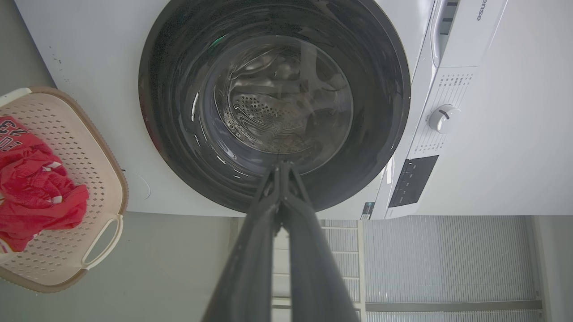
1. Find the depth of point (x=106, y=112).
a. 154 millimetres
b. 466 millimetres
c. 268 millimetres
b
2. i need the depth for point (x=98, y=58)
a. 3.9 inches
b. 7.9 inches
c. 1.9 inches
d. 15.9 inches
d
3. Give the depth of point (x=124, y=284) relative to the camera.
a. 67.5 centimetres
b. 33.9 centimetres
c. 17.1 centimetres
a
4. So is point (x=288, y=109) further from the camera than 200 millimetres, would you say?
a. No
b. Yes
b
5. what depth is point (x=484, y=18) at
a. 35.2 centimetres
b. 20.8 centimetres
a
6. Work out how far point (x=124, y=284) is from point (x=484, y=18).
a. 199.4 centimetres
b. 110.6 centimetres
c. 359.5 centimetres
b
